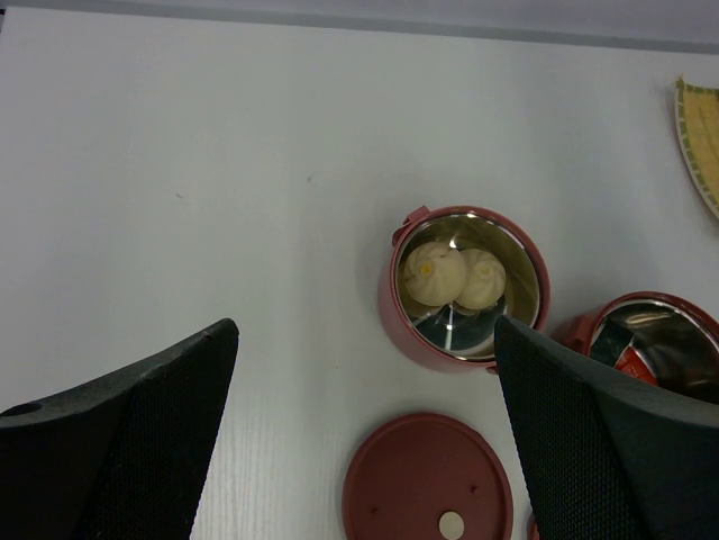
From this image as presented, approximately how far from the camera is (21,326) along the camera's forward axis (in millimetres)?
379

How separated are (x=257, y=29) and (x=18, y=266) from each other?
0.355 m

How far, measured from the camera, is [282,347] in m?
0.403

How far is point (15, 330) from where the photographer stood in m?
0.377

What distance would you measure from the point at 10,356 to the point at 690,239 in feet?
2.283

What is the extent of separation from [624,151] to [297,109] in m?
0.391

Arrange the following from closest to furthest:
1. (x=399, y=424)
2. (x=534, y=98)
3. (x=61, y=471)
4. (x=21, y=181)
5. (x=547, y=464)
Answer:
(x=61, y=471) → (x=547, y=464) → (x=399, y=424) → (x=21, y=181) → (x=534, y=98)

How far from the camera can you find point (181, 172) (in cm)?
44.3

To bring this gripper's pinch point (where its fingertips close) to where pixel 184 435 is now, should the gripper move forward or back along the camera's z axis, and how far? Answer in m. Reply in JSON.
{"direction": "back", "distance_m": 0.043}

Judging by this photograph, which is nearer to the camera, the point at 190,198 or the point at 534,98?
the point at 190,198

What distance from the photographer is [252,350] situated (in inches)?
15.71

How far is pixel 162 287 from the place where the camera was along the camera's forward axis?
405mm

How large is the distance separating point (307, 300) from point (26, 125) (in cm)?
33.5

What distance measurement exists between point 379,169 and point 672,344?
32.4 centimetres

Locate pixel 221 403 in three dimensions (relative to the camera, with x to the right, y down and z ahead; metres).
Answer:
(-0.044, 0.040, 0.134)

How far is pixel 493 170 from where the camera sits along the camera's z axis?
1.615 ft

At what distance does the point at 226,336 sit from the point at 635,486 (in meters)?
0.112

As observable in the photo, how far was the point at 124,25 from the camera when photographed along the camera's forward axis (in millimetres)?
489

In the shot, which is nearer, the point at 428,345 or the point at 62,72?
the point at 428,345

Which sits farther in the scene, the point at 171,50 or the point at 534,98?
the point at 534,98

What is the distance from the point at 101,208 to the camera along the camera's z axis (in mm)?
420

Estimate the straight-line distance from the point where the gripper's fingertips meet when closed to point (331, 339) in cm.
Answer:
26.7

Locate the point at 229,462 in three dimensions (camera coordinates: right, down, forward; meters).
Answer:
(-0.114, 0.161, 0.368)

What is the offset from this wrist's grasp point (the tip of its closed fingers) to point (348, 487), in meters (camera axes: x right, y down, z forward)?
(-0.012, 0.160, 0.212)

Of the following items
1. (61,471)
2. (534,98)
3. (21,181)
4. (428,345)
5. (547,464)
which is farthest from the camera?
(534,98)

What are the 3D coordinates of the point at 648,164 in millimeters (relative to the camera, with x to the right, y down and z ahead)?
(341, -128, 524)

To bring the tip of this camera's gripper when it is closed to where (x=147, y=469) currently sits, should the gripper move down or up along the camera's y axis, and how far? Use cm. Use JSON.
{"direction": "down", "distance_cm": 2.2}
